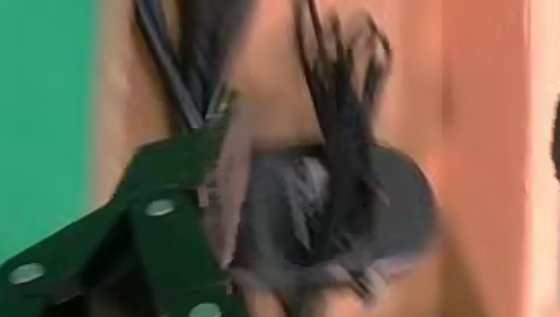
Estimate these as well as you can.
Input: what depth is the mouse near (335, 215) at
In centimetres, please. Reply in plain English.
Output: The scene depth at the mouse near (335, 215) is 29.2 centimeters.
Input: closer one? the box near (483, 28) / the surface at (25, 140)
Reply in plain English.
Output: In the comparison between the box near (483, 28) and the surface at (25, 140), the closer to the camera is the surface at (25, 140).
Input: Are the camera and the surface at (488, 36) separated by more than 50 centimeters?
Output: No
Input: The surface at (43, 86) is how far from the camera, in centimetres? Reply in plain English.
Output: The z-distance from the camera to the surface at (43, 86) is 27.6 centimeters.
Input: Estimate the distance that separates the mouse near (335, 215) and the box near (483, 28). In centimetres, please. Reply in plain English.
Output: Measured in 3D, the distance from the mouse near (335, 215) to the box near (483, 28) is 13.0 centimeters.
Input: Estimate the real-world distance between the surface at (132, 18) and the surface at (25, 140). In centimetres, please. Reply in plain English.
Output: The distance separating the surface at (132, 18) and the surface at (25, 140) is roughly 5.9 centimeters.
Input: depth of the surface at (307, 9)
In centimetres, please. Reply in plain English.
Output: The image puts the surface at (307, 9) at a depth of 32.6 centimeters.
